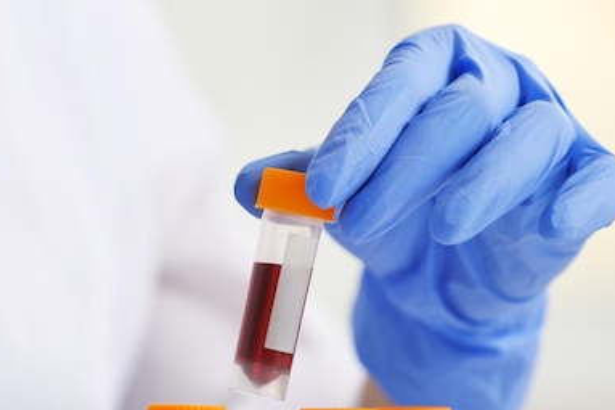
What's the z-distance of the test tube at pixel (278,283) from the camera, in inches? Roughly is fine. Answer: 24 inches
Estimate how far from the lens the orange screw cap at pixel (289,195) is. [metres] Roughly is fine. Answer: 0.60 metres
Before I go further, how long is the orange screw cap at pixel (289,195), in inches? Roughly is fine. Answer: 1 inch
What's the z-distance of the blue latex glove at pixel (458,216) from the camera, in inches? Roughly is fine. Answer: 23 inches
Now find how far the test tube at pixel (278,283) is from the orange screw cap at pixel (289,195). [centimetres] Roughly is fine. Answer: 3 centimetres
